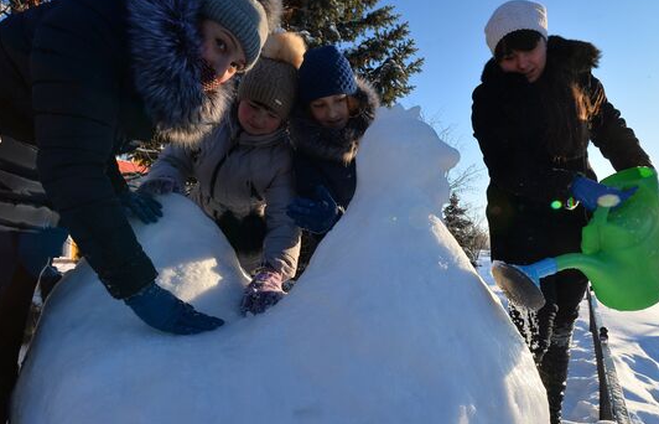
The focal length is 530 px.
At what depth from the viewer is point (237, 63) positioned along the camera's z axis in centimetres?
174

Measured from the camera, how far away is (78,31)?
4.39ft

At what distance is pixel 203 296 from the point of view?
5.38 ft

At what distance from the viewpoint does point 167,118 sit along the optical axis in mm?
1551

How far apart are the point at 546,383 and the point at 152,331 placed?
7.22ft

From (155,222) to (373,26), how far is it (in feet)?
24.2

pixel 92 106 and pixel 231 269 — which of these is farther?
pixel 231 269

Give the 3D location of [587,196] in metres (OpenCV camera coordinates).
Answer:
(1.03, -0.06, 2.11)

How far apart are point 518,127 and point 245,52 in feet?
4.61

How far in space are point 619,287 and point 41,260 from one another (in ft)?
6.38

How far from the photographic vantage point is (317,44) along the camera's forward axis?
20.9ft

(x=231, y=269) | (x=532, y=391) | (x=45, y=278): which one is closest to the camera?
(x=532, y=391)

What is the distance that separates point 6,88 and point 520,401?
60.2 inches

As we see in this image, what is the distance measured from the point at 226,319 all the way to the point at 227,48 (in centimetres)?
84

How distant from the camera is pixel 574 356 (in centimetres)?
592

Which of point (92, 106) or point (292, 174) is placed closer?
point (92, 106)

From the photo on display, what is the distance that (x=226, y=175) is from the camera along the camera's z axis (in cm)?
243

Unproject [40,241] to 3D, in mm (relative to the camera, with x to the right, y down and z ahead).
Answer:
(-865, 87, 1572)

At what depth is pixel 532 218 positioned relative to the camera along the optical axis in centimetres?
262

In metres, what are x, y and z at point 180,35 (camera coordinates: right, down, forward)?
(-0.43, -0.51, 1.51)

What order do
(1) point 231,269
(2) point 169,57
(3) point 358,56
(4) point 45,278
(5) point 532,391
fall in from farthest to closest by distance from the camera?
(3) point 358,56
(4) point 45,278
(1) point 231,269
(2) point 169,57
(5) point 532,391

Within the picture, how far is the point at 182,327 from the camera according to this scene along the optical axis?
136cm

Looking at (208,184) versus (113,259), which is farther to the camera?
(208,184)
